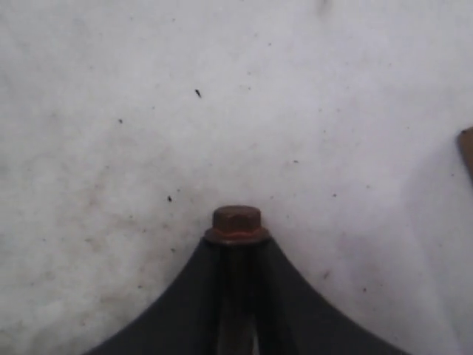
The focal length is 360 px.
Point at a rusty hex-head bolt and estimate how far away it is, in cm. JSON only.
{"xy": [237, 223], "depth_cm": 10.9}
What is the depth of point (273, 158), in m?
0.125
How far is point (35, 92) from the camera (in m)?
0.115
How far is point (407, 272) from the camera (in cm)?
13.1
